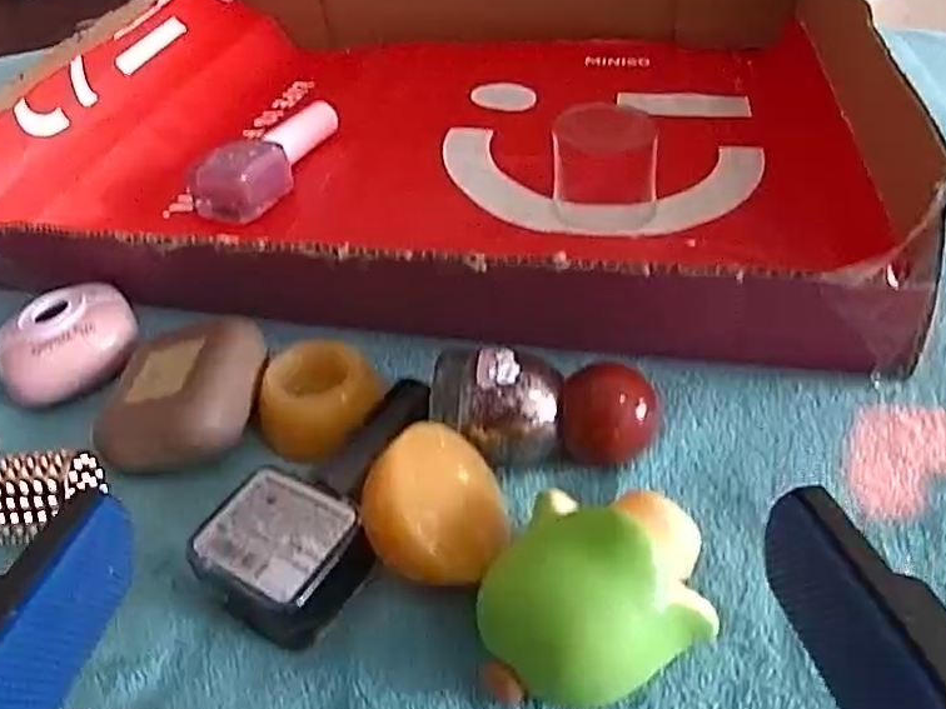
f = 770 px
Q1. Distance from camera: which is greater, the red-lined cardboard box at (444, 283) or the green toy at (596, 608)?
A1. the red-lined cardboard box

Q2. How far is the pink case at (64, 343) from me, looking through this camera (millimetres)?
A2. 220 millimetres

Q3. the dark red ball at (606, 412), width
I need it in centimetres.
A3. 2.6 centimetres

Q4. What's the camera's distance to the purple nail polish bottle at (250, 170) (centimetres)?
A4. 29.8 centimetres

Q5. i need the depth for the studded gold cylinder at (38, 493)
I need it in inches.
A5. 6.9 inches

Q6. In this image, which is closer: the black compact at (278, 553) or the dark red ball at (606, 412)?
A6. the black compact

